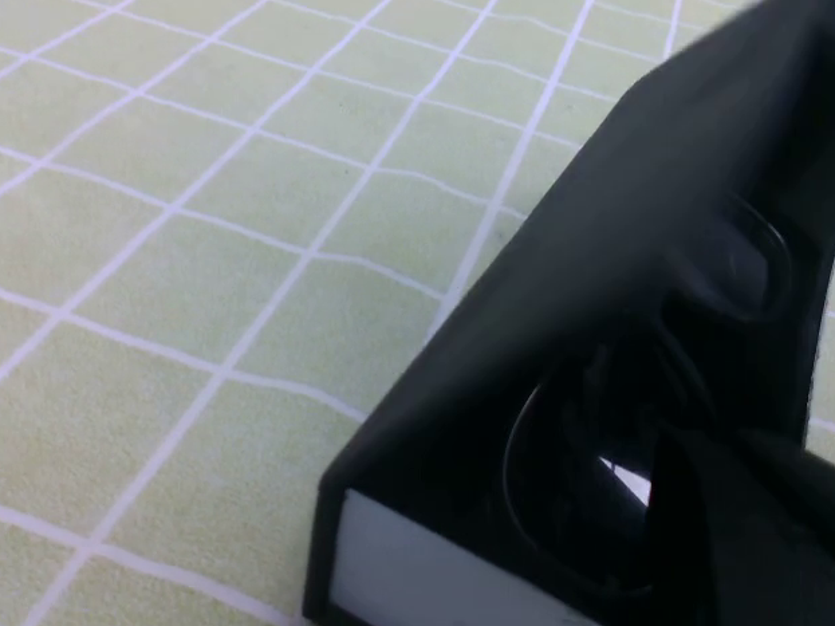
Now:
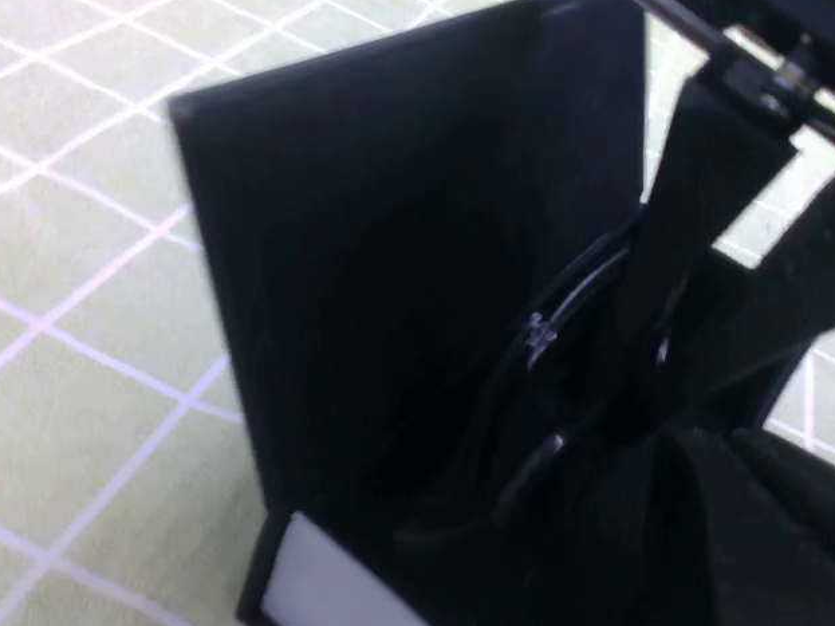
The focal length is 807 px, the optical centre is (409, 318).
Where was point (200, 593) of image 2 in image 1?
[256, 563]
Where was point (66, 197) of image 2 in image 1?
[73, 187]
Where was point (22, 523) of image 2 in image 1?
[59, 512]
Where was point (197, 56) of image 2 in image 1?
[193, 37]
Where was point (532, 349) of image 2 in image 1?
moved
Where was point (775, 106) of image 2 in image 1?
moved
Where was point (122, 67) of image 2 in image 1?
[117, 56]
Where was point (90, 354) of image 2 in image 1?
[114, 336]
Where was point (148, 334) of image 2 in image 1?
[172, 310]
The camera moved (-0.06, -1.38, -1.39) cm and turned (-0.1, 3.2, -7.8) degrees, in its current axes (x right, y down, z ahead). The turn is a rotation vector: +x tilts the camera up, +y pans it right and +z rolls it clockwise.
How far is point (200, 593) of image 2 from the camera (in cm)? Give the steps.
In image 1: (256, 563)
Lens distortion: small
With the camera's turn undone = (256, 563) rotated by (0.1, -3.2, 7.8) degrees = (177, 538)
Disparity in y = 538 - 593 = -55 px
Pixels from centre = 538 - 318 = 220 px
Depth = (focal length * move down - pixels from centre * move ahead) / disparity = (807 * (-1.38) - 220 * (-1.39)) / (-55) = (-1113.66 - (-305.8)) / (-55) = -807.86 / (-55) = 14.7 cm
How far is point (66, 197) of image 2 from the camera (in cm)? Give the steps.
In image 1: (73, 187)
Lens distortion: small
With the camera's turn undone = (73, 187) rotated by (0.1, -3.2, 7.8) degrees = (41, 134)
Disparity in y = 134 - 197 = -63 px
Pixels from centre = 134 - 318 = -184 px
Depth = (focal length * move down - pixels from centre * move ahead) / disparity = (807 * (-1.38) - (-184) * (-1.39)) / (-63) = (-1113.66 - 255.76) / (-63) = -1369.42 / (-63) = 21.7 cm
